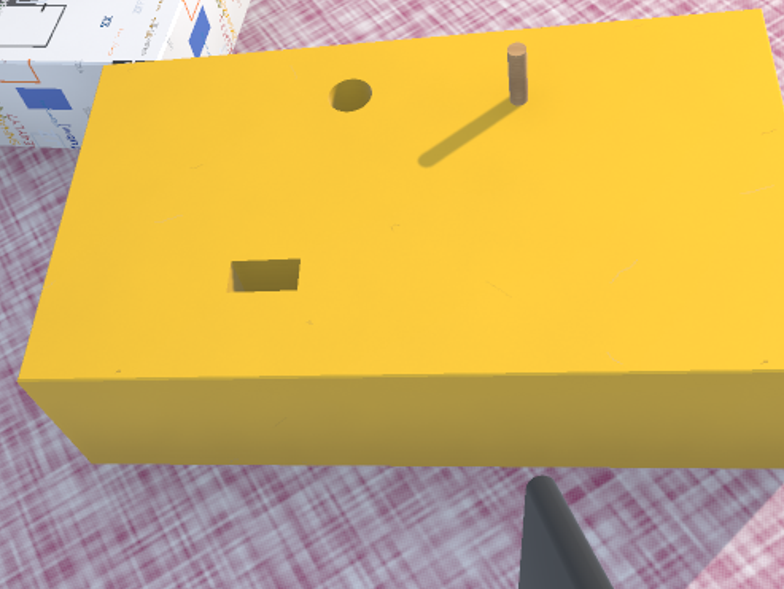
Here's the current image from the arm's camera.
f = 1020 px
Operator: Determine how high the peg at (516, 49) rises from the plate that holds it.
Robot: 1.8 centimetres
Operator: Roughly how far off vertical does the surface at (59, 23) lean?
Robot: 90°
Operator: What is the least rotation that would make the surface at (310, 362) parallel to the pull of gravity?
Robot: 90°
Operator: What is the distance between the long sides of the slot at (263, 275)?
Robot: 1.0 centimetres
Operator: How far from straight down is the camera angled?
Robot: 33°
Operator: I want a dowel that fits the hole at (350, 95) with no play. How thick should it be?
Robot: 1.2 centimetres
